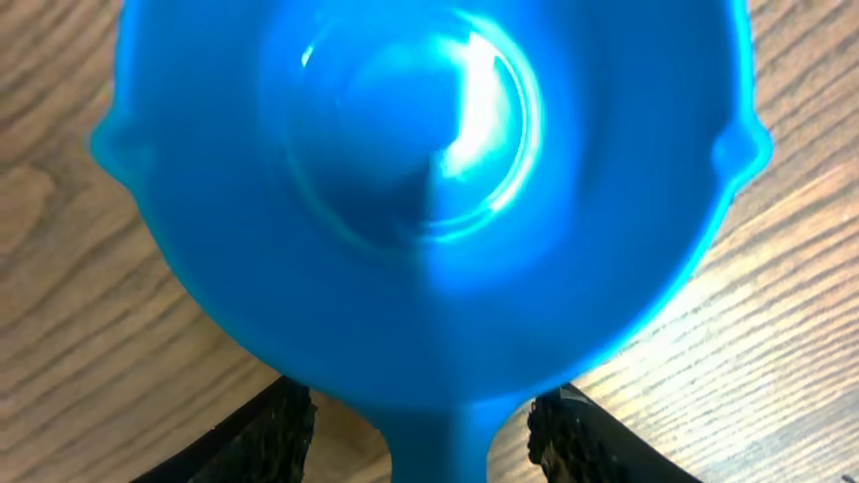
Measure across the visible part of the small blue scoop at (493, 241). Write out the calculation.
Physical span ≈ 8.9 cm
Edges: (157, 241), (710, 241)
Span in the image = 710 - 157 = 553 px
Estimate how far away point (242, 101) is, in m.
0.09
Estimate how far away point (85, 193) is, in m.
0.11
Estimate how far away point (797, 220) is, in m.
0.12
